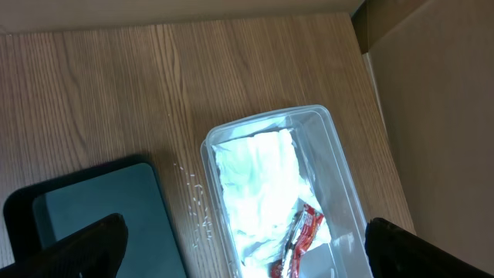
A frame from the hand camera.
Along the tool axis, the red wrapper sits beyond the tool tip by 8.0 inches.
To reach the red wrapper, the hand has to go right.
